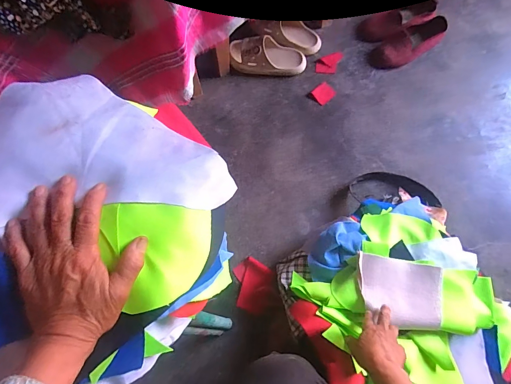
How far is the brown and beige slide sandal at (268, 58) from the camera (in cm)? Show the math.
Opposite edges: (229, 58), (306, 58)
Physical size ≈ 21.2 cm
Apparent size = 306 - 229 = 77 px
Focal length ≈ 330 px
Distance from the camera = focal length * physical size / apparent size = 330 * 21.2 / 77 = 90.9 cm
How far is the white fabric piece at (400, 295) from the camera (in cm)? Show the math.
Opposite edges: (358, 283), (442, 283)
Physical size ≈ 16.7 cm
Apparent size = 442 - 358 = 84 px
Distance from the camera = focal length * physical size / apparent size = 330 * 16.7 / 84 = 65.6 cm
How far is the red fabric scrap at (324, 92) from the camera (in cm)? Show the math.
Opposite edges: (315, 100), (331, 86)
Physical size ≈ 5.8 cm
Apparent size = sqrt((331 - 315)^2 + (100 - 86)^2) = 21 px
Distance from the camera = focal length * physical size / apparent size = 330 * 5.8 / 21 = 91.1 cm
